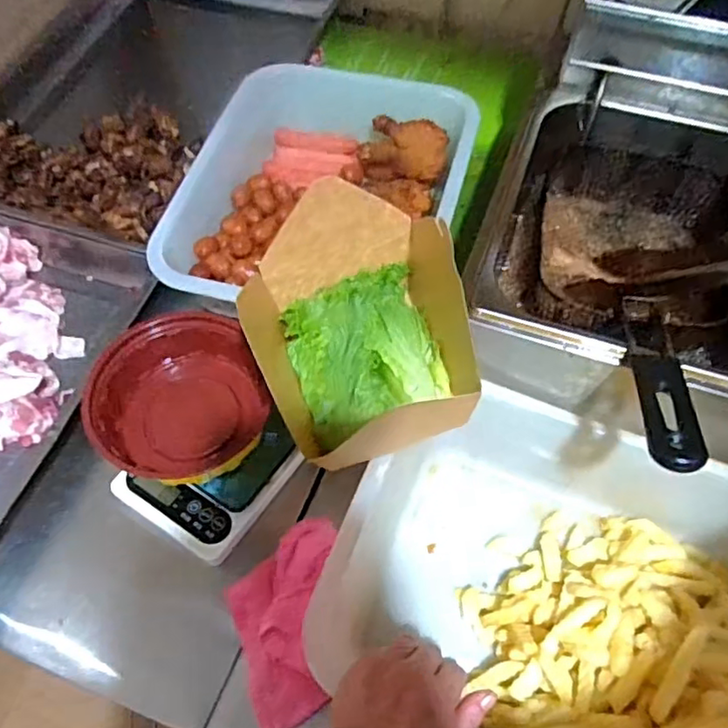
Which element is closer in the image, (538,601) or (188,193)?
(538,601)

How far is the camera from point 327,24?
1.01 metres

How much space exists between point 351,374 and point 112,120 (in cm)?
59.1

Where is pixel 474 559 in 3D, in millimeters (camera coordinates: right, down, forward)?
(103, 184, 573)

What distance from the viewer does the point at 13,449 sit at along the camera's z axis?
0.60 meters

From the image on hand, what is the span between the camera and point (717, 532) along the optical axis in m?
0.55

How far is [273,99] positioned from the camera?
79.2 centimetres

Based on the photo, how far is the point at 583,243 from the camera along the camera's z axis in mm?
685

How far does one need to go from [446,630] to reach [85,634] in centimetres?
34.0

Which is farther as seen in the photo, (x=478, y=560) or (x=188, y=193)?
(x=188, y=193)

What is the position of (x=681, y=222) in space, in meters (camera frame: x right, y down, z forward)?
(0.345, -0.152, 0.716)

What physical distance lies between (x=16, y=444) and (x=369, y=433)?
36.4 centimetres

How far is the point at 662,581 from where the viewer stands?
52.9 cm

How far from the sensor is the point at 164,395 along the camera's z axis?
61.2 centimetres

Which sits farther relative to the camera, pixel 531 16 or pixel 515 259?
pixel 531 16

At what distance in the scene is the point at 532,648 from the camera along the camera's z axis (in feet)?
1.56

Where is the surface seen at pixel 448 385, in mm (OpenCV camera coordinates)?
(71, 20, 536)

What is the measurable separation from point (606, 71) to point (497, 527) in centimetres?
46.2

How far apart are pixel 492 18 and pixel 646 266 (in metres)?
0.53

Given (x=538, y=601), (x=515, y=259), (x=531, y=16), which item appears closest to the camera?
(x=538, y=601)

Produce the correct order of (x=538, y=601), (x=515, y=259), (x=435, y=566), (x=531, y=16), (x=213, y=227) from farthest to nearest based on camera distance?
(x=531, y=16) > (x=213, y=227) > (x=515, y=259) > (x=435, y=566) > (x=538, y=601)

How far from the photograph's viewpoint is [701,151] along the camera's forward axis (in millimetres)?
688

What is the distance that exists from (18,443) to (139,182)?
14.34 inches
